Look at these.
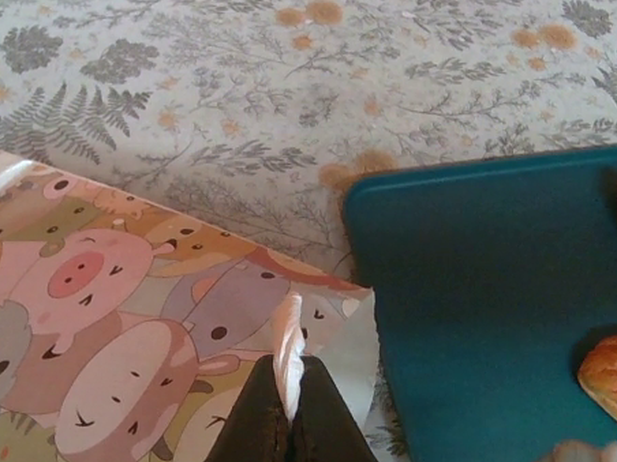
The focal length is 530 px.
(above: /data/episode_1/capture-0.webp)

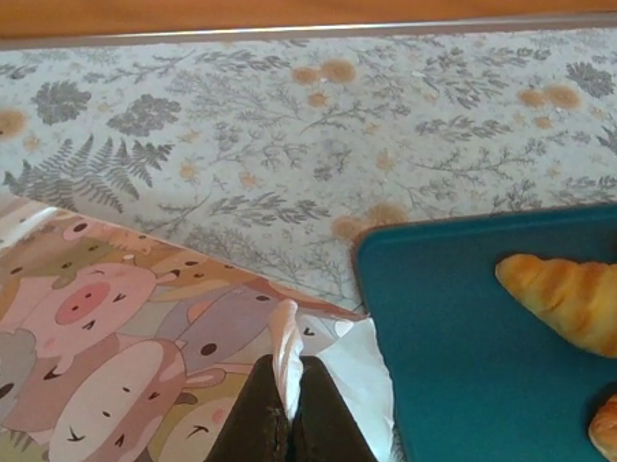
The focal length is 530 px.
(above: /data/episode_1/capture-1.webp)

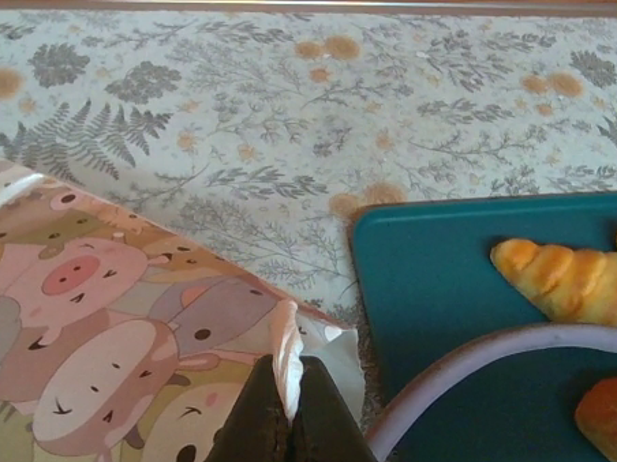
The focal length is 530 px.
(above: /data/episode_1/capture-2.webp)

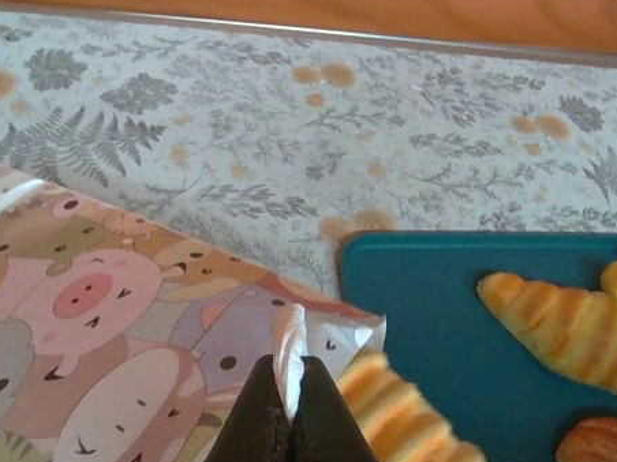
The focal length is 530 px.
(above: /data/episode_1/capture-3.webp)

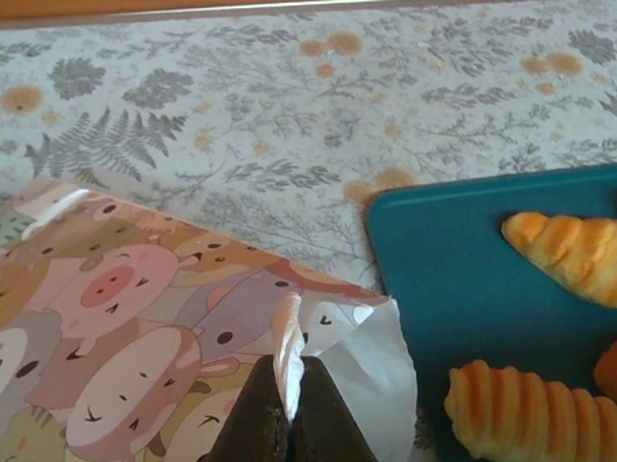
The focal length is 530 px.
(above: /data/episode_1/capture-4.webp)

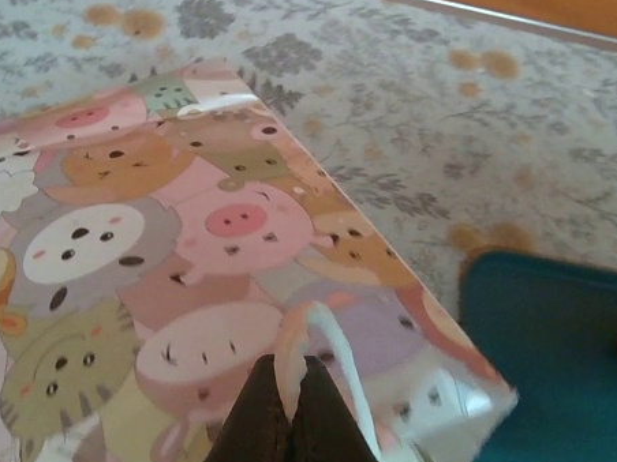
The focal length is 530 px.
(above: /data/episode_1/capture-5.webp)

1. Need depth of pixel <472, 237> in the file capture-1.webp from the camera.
Pixel <472, 237> in the file capture-1.webp sits about 0.49 metres away.
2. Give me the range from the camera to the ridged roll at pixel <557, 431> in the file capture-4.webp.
It's about 0.36 metres away.
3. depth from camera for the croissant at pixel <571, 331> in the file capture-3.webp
It's roughly 0.42 metres from the lens.
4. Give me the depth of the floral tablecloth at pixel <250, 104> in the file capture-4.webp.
I'd say 0.55 metres.
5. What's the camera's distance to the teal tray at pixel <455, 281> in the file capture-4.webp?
Somewhere near 0.46 metres.
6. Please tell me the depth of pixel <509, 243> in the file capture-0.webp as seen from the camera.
It's roughly 0.45 metres from the lens.
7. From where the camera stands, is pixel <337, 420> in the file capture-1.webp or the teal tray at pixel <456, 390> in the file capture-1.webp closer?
Should be pixel <337, 420> in the file capture-1.webp.
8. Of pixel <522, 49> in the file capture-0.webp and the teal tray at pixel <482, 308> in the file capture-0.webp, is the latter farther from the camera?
nope
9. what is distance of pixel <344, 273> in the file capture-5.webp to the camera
Estimated at 0.20 metres.
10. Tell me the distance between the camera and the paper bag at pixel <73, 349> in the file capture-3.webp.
I'd estimate 0.20 metres.
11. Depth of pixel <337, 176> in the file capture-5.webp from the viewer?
Approximately 0.45 metres.
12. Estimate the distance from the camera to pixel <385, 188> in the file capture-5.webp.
The camera is 0.45 metres from pixel <385, 188> in the file capture-5.webp.
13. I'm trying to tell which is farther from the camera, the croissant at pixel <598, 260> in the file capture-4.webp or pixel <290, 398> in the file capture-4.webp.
Farther: the croissant at pixel <598, 260> in the file capture-4.webp
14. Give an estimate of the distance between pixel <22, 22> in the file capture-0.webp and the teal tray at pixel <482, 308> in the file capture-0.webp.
My estimate is 0.50 metres.
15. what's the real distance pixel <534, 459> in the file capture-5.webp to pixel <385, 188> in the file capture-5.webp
roughly 0.22 metres
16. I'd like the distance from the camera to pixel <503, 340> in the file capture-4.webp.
I'd estimate 0.44 metres.
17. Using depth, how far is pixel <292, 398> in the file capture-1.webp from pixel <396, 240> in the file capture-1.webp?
Approximately 0.41 metres.
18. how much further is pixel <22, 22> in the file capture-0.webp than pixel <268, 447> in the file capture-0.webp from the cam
The gap is 0.44 metres.
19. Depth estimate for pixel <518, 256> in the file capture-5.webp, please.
I'd estimate 0.43 metres.
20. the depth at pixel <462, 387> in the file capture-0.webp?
It's 0.39 metres away.
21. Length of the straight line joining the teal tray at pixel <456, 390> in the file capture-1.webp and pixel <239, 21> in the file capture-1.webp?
About 0.48 metres.
